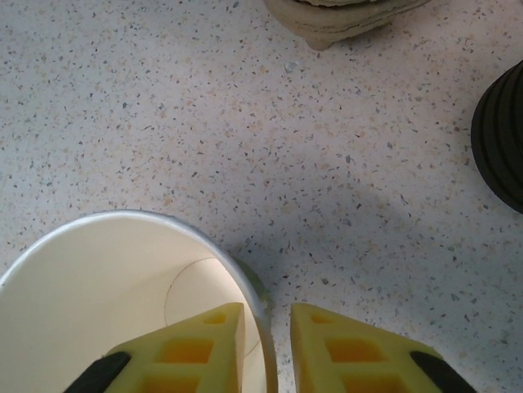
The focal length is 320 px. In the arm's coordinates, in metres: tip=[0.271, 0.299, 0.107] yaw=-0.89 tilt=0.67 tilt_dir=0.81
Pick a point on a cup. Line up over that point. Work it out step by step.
Cup: at (107, 311)
Going straight down, the gripper lands at: (267, 318)
Gap right in the image: about -0.069 m
Gap up in the image: about -0.003 m
Image right, in the arm's axes = (cos(yaw), sin(yaw)) = (cos(-0.89), sin(-0.89)) = (0.629, -0.777)
Image up, in the arm's axes = (-sin(yaw), cos(yaw)) = (0.777, 0.629)
Move = gap right * image right + gap up * image up = -0.069 * (0.629, -0.777) + (-0.003) * (0.777, 0.629) = (-0.046, 0.052) m
Goal = tip + move = (0.271, 0.299) + (-0.046, 0.052) = (0.225, 0.351) m
Length of the move = sqrt((-0.046)^2 + 0.052^2) = 0.069 m
Lined up already (within 0.02 m)? 0.069 >= 0.02, so no
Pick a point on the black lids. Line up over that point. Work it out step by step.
Black lids: at (502, 139)
Going straight down, the gripper lands at: (267, 318)
Gap right in the image: about 0.105 m
Gap up in the image: about 0.071 m
Image right, in the arm's axes = (cos(yaw), sin(yaw)) = (cos(-0.89), sin(-0.89)) = (0.629, -0.777)
Image up, in the arm's axes = (-sin(yaw), cos(yaw)) = (0.777, 0.629)
Move = gap right * image right + gap up * image up = 0.105 * (0.629, -0.777) + 0.071 * (0.777, 0.629) = (0.121, -0.037) m
Goal = tip + move = (0.271, 0.299) + (0.121, -0.037) = (0.392, 0.262) m
Length of the move = sqrt(0.121^2 + (-0.037)^2) = 0.127 m
Lined up already (within 0.02 m)? 0.127 >= 0.02, so no
